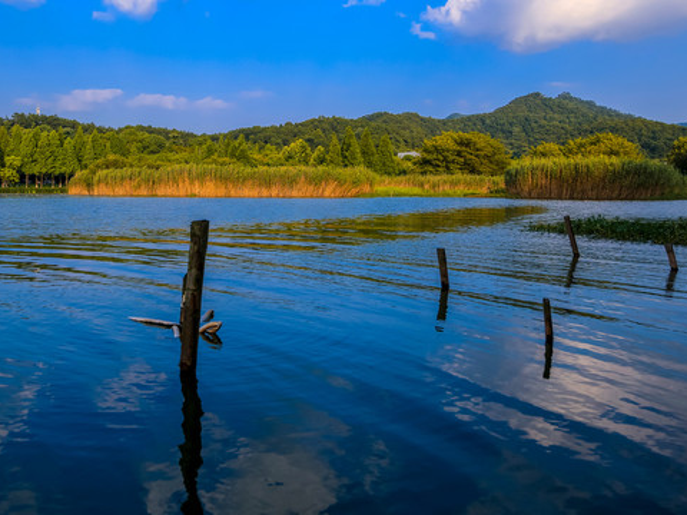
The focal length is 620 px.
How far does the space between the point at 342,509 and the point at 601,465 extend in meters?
2.61

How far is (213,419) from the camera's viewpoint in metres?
6.53

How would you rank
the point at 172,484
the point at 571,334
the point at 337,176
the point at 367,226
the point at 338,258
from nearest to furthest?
the point at 172,484, the point at 571,334, the point at 338,258, the point at 367,226, the point at 337,176

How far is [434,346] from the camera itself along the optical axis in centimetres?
972

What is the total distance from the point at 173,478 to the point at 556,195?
6050cm

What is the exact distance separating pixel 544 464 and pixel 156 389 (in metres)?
4.40

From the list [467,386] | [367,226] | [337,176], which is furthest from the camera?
[337,176]

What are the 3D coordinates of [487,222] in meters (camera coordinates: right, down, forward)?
(7.91, -1.94, 34.62)

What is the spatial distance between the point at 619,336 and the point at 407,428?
5.76 meters

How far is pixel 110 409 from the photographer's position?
21.8 feet

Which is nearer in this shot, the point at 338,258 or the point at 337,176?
the point at 338,258

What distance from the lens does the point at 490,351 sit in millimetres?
9595

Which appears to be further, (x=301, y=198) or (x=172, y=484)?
(x=301, y=198)

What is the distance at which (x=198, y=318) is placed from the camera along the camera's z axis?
7.79 meters

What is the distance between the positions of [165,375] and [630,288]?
1188 cm

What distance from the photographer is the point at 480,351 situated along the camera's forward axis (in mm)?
9593

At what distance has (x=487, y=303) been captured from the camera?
13.1 metres

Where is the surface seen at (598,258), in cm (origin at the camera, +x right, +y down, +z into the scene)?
(830, 2, 2067)

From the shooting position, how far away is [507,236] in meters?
26.8

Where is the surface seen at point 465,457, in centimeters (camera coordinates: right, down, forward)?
(115, 189, 592)

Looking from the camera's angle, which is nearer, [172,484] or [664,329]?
[172,484]

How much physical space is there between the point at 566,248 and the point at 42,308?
59.6 ft

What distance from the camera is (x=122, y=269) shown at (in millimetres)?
16347
